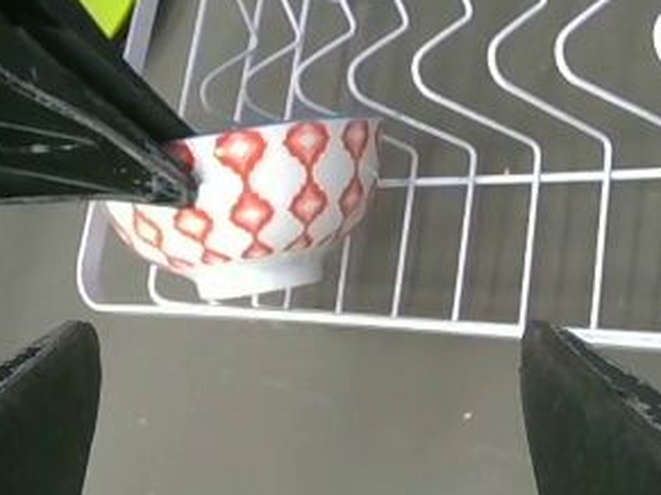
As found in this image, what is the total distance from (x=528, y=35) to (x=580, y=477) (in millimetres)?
319

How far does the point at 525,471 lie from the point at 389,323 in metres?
0.082

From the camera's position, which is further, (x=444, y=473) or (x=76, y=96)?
(x=444, y=473)

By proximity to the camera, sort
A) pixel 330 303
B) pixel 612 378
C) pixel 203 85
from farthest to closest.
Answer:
pixel 203 85 > pixel 330 303 > pixel 612 378

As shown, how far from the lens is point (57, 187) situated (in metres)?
0.296

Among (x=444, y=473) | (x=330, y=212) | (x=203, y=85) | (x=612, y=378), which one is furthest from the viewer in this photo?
(x=203, y=85)

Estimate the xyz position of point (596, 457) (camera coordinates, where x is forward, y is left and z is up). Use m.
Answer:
(0.109, -0.032, -0.025)

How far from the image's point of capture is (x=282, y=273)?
0.321m

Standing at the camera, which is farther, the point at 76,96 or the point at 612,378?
the point at 76,96

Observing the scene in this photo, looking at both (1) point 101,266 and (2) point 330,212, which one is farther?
(1) point 101,266

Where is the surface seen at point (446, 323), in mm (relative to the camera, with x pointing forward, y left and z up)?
(371, -48, -31)

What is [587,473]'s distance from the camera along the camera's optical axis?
4.45 inches

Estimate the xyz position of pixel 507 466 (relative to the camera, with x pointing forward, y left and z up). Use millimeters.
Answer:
(362, -71, -88)

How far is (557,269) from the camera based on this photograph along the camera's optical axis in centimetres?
36.7

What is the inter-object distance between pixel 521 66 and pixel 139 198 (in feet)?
0.634

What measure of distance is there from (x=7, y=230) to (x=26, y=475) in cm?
53.3

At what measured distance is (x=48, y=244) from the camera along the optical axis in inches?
22.78

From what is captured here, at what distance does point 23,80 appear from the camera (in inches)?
10.09

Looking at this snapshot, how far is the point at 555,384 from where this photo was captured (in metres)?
0.127

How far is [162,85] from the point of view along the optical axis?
0.549 metres

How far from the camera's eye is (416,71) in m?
0.428

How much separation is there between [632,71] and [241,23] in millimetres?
242
